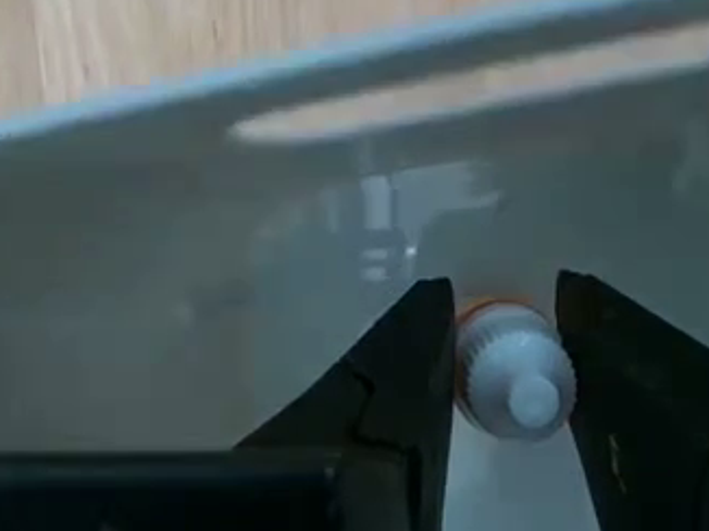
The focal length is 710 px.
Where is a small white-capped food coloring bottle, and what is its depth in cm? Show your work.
Pixel: (510, 381)
Edges: (515, 303), (515, 440)
Size in the image = 440 - 303 = 137 px
Actual size ≈ 1.7 cm
Distance from the camera = focal length * actual size / size in the image = 710 * 1.7 / 137 = 8.8 cm
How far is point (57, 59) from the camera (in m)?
0.144
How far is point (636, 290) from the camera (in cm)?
12.5
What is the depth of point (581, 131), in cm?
12.7
